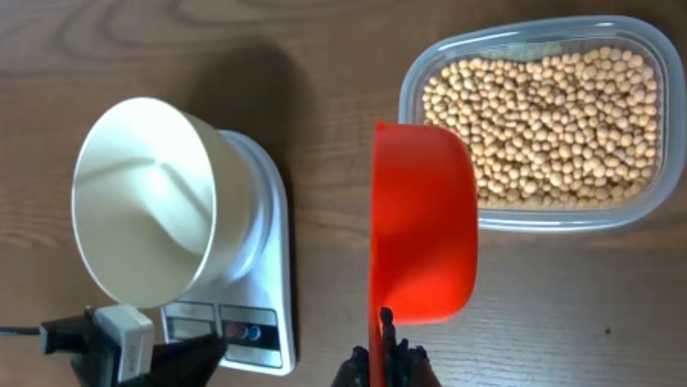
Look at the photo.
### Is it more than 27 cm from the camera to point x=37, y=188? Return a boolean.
True

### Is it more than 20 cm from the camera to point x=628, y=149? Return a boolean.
True

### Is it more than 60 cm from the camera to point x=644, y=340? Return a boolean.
False

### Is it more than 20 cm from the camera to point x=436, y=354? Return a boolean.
True

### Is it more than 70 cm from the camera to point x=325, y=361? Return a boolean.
False

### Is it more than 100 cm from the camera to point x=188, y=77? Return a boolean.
False

